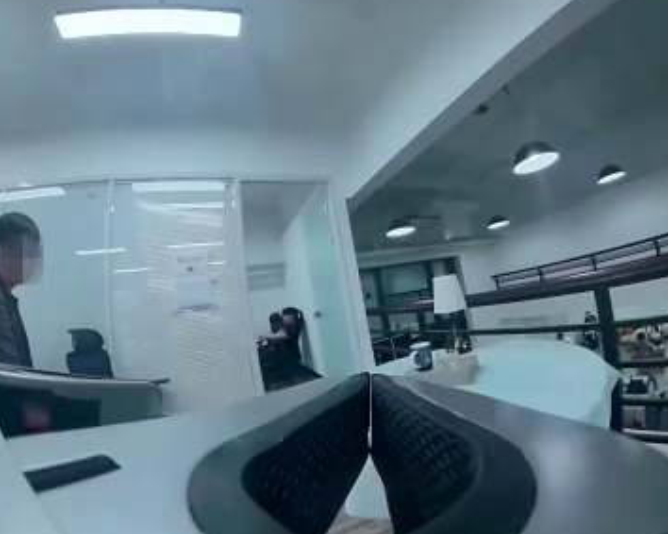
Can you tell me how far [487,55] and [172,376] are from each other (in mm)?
2963

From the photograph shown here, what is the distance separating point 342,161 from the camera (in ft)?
9.398

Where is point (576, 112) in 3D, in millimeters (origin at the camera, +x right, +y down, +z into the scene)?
(3369, -2150, 2801)

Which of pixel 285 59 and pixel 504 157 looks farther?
pixel 504 157

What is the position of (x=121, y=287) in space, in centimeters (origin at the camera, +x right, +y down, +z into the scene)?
(-165.4, 18.5, 201.2)

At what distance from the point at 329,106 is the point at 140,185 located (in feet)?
6.708

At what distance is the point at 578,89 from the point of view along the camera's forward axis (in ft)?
7.812

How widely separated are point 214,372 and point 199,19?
2.420m

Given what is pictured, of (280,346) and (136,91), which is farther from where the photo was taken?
(280,346)

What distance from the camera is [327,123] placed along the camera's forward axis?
284.9 centimetres

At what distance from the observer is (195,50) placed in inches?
75.63

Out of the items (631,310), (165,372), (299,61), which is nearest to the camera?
(165,372)

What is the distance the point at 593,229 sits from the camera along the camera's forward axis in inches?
154.10

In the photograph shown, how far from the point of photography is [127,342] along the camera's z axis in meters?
1.961

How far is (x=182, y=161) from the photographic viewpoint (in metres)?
2.295

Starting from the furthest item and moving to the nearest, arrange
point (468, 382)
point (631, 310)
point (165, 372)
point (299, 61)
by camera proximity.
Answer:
point (631, 310) > point (299, 61) > point (165, 372) > point (468, 382)

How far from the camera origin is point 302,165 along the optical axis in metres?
2.701

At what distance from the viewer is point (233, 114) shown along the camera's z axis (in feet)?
8.197

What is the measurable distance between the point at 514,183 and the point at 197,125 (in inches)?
215.35

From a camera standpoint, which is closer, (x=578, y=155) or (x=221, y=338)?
(x=221, y=338)

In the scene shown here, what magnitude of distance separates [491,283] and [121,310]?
663.8 centimetres

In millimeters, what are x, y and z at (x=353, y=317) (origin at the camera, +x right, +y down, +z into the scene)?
(177, 472, 2621)

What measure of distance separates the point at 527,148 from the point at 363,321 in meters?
2.429
